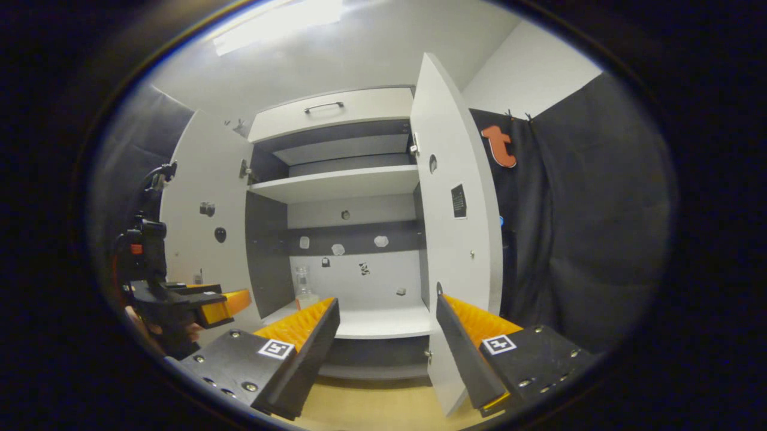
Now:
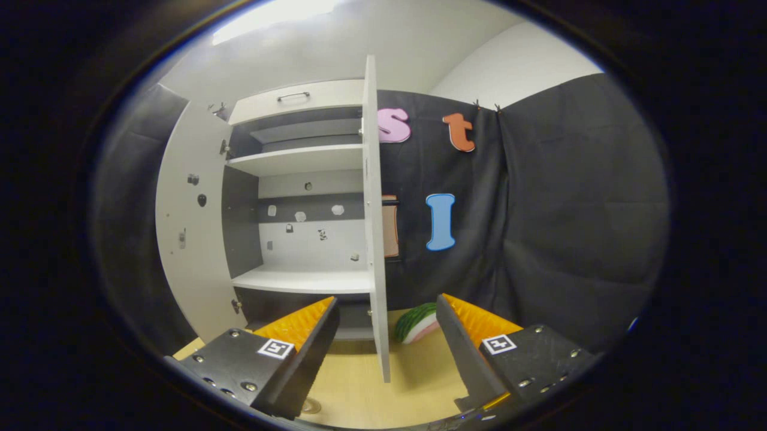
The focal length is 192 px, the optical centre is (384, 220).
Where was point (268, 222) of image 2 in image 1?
[300, 256]
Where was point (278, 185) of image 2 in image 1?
[311, 213]
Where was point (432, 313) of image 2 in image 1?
hidden
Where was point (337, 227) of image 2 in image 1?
[381, 261]
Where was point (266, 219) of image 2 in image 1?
[298, 253]
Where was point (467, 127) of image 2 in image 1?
[506, 140]
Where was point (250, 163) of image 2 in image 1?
[277, 189]
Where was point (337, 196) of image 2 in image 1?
[380, 226]
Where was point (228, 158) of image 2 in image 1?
[250, 182]
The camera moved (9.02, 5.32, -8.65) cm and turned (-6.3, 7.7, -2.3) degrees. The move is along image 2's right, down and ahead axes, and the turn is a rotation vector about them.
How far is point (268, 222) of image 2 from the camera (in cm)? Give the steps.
Match in image 1: (300, 256)
Lens distortion: too large to triangulate
Estimated depth ~ 72.9 cm
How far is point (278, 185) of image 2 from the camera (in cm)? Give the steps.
Match in image 1: (311, 213)
Lens distortion: too large to triangulate
Estimated depth ~ 73.5 cm
